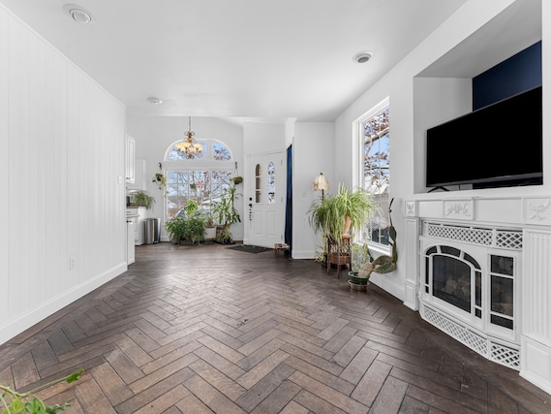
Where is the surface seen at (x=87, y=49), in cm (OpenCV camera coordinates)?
(-167, -139, 241)

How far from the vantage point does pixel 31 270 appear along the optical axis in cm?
212

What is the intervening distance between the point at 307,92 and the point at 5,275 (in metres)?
3.33

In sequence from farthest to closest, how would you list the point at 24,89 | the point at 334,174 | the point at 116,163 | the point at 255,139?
the point at 255,139
the point at 334,174
the point at 116,163
the point at 24,89

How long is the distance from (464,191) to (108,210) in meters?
3.64

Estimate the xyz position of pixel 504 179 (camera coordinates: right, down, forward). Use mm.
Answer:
(1482, -176, 1881)

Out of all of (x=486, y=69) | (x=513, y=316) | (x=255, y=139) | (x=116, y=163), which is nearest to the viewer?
(x=513, y=316)

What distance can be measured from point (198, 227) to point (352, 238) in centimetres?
382

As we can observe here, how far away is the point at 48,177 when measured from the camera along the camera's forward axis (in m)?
2.31

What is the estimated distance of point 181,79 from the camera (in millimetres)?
2987

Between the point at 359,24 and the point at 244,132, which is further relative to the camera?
the point at 244,132

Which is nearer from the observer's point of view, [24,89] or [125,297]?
[24,89]

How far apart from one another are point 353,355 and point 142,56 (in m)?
3.00

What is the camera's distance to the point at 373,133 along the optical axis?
357 centimetres

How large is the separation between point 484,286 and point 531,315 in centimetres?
28

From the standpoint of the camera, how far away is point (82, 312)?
2365 mm

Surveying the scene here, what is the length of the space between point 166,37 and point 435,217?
2.62m

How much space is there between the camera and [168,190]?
22.8ft

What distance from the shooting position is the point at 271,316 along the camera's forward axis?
2336mm

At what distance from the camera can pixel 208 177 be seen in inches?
278

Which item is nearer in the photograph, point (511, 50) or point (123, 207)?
point (511, 50)

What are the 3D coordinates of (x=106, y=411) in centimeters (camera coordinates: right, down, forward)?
(-81, 98, 130)

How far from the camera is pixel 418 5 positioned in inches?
79.1
